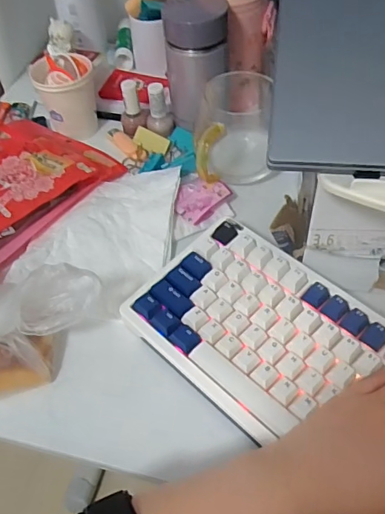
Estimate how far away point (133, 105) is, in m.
0.538
